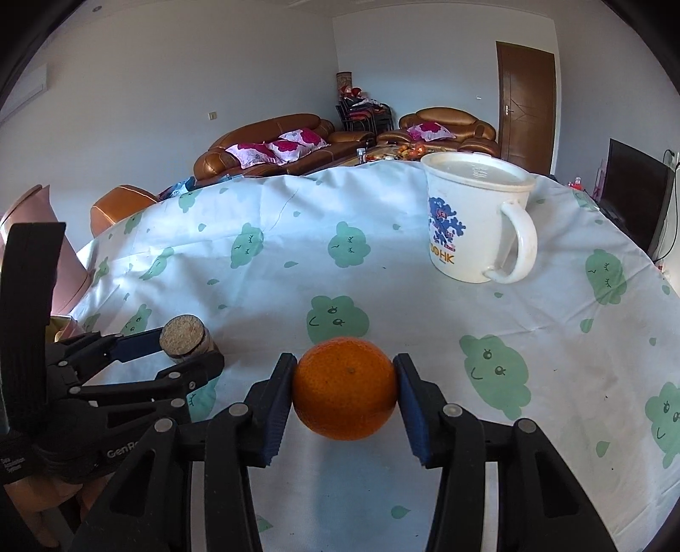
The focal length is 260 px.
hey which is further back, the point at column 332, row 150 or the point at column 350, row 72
The point at column 350, row 72
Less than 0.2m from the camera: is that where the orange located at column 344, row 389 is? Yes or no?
Yes
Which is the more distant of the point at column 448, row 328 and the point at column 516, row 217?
The point at column 448, row 328
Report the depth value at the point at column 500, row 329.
Approx. 0.17m
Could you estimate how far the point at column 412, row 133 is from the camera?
Approx. 2.72m
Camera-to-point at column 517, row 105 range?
Approx. 2.32m
